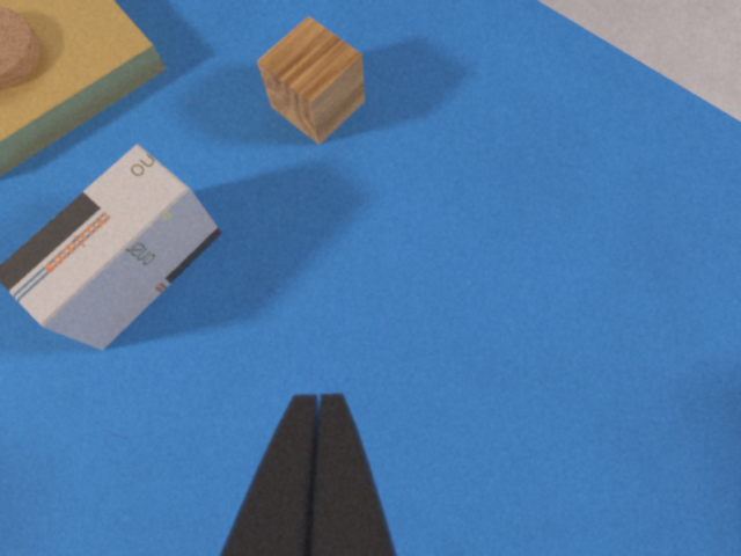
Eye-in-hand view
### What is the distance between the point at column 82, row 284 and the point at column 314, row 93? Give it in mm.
107

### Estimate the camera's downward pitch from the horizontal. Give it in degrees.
71

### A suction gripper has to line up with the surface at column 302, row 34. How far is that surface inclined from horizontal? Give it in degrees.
0

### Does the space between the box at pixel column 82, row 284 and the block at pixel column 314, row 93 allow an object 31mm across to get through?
yes

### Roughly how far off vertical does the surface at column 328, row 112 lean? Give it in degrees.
0

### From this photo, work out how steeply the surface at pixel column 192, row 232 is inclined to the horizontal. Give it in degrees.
90

